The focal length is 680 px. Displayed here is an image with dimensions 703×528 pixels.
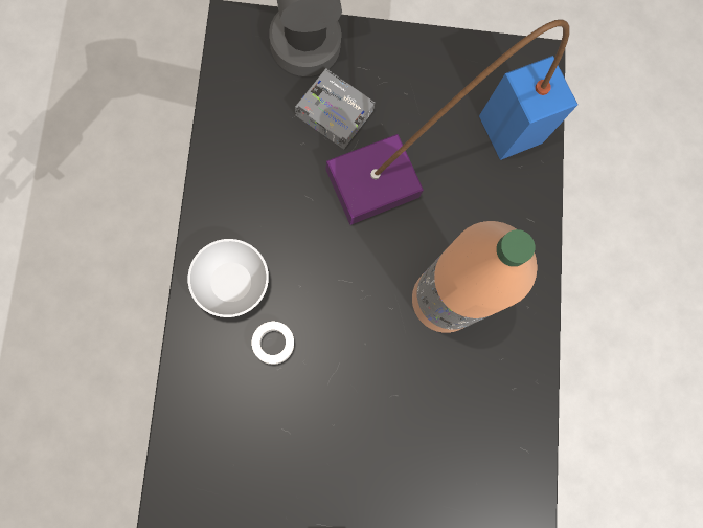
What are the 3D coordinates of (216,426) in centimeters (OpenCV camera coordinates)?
(-16.8, 20.1, 84.0)

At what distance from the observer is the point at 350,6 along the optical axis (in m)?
1.694

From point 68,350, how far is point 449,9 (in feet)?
4.004

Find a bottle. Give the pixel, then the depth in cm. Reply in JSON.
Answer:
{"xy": [476, 277], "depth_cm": 63.5}

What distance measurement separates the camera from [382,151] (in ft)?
2.912

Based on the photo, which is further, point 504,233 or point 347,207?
point 347,207

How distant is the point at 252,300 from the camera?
858 millimetres

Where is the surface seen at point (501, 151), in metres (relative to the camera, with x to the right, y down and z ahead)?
(0.205, -0.153, 0.920)

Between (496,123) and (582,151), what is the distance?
0.851 metres

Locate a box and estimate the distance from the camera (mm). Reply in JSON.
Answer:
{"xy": [334, 108], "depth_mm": 903}

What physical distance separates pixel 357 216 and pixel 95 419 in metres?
0.899

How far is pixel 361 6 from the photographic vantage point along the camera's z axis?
1.697m

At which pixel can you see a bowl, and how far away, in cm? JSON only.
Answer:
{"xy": [228, 278], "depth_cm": 87.4}

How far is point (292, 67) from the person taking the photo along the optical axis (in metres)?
0.919

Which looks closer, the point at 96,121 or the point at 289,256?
the point at 289,256

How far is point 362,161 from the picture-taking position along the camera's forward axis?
0.883 metres

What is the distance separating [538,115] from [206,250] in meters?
0.439

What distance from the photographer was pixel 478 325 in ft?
2.917

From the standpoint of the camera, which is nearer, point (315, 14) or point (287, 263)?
point (315, 14)

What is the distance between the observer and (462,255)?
2.124ft
